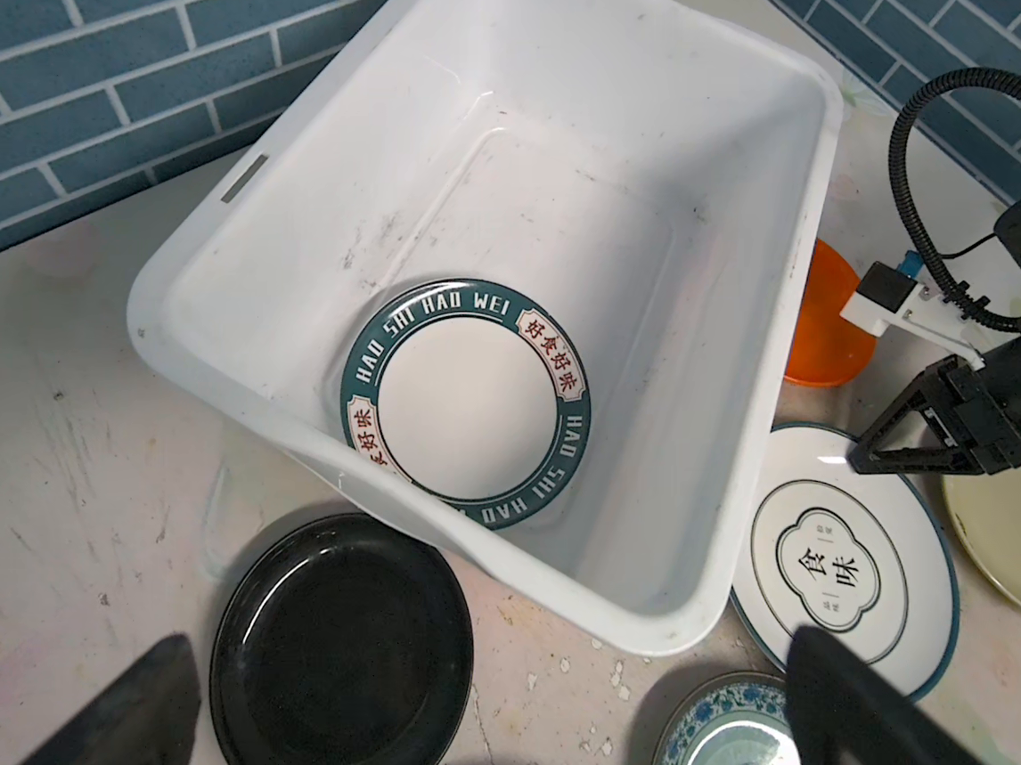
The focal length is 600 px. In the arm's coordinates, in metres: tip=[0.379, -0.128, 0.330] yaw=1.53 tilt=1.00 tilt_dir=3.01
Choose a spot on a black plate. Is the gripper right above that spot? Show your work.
Black plate: at (342, 663)
Going straight down, the gripper lands at: (405, 678)
Offset right in the picture ≈ -0.037 m
Offset up in the picture ≈ 0.007 m
Picture right, in the arm's axes = (cos(yaw), sin(yaw)) = (cos(1.53), sin(1.53)) = (0.041, 0.999)
Picture up, in the arm's axes = (-sin(yaw), cos(yaw)) = (-0.999, 0.041)
Move = offset right × picture right + offset up × picture up = -0.037 × (0.041, 0.999) + 0.007 × (-0.999, 0.041) = (-0.009, -0.037) m
New position = tip + move = (0.379, -0.128) + (-0.009, -0.037) = (0.370, -0.165) m
Distance to move = √((-0.009)² + (-0.037)²) = 0.038 m
Lined up (within 0.02 m)? 0.038 ≥ 0.02, so no
